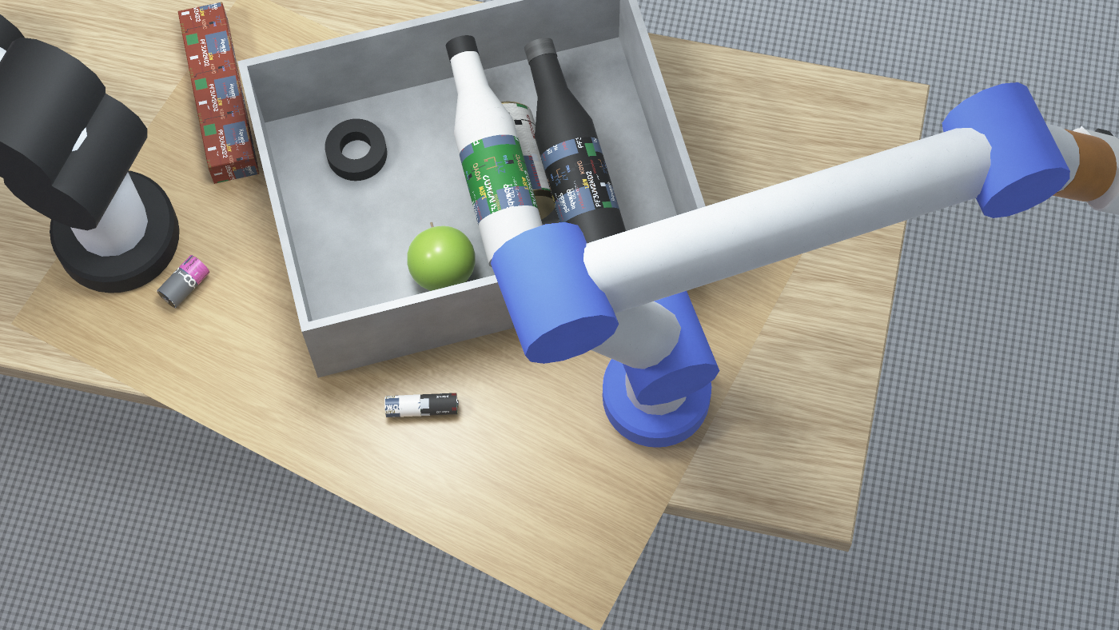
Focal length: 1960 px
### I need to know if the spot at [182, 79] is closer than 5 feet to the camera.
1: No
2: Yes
1

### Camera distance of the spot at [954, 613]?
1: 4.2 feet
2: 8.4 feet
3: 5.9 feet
2

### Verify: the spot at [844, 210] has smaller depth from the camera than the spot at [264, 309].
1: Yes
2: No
1

